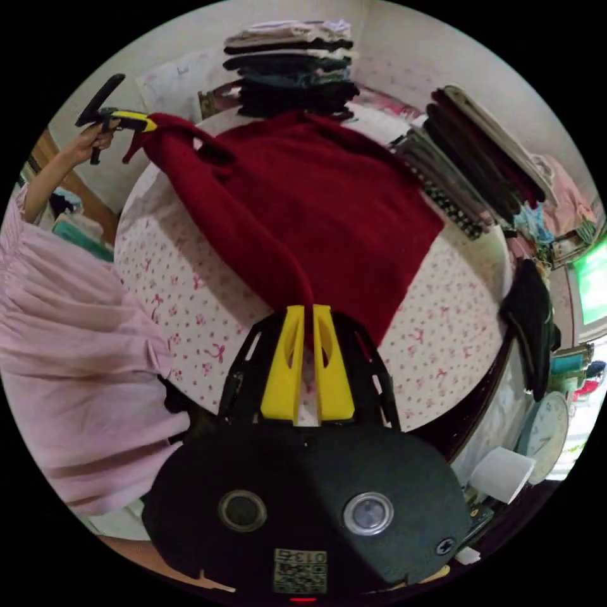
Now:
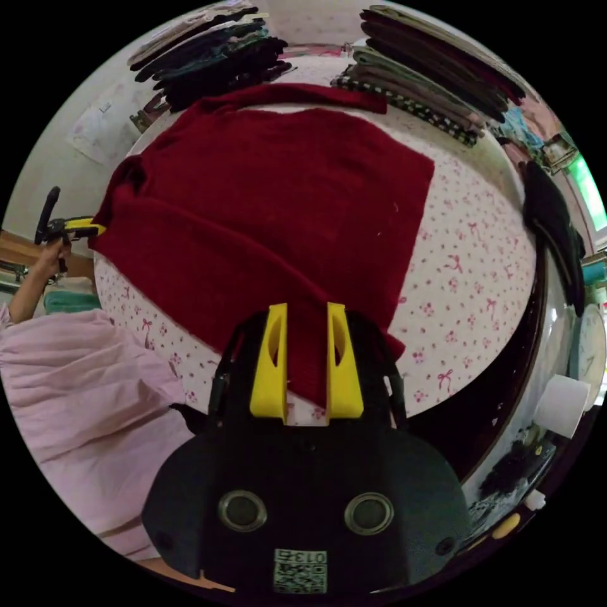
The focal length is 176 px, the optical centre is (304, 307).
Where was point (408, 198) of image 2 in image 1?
[397, 277]
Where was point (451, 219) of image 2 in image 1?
[427, 301]
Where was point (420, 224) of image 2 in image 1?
[399, 299]
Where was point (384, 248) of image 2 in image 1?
[366, 311]
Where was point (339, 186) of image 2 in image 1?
[350, 253]
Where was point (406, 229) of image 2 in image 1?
[387, 300]
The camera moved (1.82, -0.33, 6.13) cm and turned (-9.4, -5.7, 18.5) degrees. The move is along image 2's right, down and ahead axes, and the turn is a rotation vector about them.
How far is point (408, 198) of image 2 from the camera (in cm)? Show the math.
Match in image 1: (397, 277)
Lens distortion: too large to triangulate
Estimated depth ≈ 17.9 cm
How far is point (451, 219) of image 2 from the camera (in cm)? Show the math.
Match in image 1: (427, 301)
Lens distortion: too large to triangulate
Estimated depth ≈ 18.0 cm
